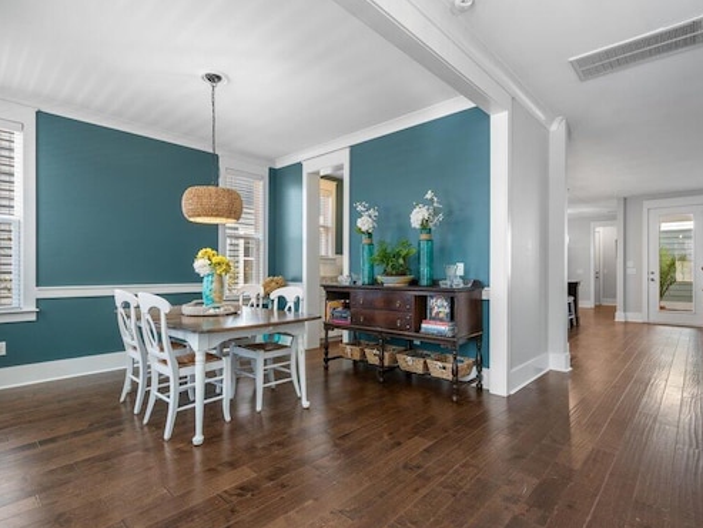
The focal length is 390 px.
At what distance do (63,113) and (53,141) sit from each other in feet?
1.01

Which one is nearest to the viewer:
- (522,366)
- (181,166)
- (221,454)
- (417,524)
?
(417,524)

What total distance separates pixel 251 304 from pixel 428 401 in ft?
6.77

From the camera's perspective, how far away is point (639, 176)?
6.33 metres

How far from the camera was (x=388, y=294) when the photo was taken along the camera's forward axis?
367 centimetres

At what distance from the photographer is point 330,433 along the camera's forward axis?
8.32ft

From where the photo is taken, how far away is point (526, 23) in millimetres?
2519

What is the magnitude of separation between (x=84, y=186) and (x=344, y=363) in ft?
10.8

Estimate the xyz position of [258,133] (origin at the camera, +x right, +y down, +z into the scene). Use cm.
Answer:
(-108, -153, 475)

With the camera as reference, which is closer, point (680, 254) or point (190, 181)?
point (190, 181)

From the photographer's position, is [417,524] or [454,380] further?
[454,380]

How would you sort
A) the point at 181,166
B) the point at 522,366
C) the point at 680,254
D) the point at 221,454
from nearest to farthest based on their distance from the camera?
the point at 221,454 < the point at 522,366 < the point at 181,166 < the point at 680,254

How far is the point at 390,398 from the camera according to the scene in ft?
10.5

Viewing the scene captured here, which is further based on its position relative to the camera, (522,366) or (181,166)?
(181,166)

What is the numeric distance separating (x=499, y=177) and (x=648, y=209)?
659cm

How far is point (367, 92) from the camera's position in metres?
3.58

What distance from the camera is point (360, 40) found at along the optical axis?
9.10 ft

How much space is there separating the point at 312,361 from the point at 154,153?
3.03 metres

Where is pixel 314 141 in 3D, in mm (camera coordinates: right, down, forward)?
(-452, -1536, 5041)

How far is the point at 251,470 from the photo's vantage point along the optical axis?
2.09 metres

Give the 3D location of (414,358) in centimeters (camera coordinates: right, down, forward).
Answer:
(59, 88, 355)

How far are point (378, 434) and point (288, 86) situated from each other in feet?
9.64

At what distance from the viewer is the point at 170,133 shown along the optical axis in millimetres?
4799
